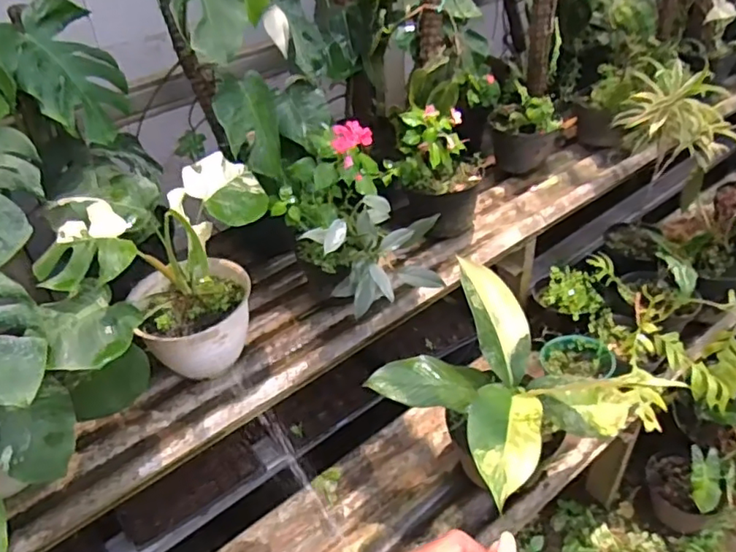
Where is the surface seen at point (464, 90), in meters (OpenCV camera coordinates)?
(0.242, -0.463, 1.466)

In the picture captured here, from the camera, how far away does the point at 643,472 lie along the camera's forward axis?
1.578m

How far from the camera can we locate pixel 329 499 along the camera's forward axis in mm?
1185

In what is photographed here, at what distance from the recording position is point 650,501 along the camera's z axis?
1.552m

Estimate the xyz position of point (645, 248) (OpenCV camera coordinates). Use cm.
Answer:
(76.4, -7.5, 161.7)

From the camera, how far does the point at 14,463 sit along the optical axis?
0.758 meters

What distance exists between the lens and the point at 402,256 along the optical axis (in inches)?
52.98

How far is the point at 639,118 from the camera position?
1374 mm

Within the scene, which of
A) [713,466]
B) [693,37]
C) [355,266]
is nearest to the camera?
[355,266]

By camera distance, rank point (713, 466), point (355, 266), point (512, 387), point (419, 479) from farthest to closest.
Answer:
point (713, 466) > point (419, 479) > point (355, 266) > point (512, 387)

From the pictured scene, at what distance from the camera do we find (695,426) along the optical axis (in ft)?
5.138

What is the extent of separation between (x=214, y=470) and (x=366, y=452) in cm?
31.9

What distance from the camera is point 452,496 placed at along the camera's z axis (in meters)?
1.190

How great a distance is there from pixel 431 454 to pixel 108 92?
3.087 ft

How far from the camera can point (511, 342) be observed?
1.004m

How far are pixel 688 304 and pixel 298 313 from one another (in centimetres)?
89.9

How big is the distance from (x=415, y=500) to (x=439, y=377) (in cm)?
31.1

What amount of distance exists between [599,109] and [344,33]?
0.776 m

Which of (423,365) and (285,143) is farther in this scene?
(285,143)

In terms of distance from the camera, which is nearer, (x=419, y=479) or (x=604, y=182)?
(x=419, y=479)

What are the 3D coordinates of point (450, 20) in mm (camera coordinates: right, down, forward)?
(165, -514, 1176)

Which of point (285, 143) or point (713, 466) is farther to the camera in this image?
point (713, 466)

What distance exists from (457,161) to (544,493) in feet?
2.418
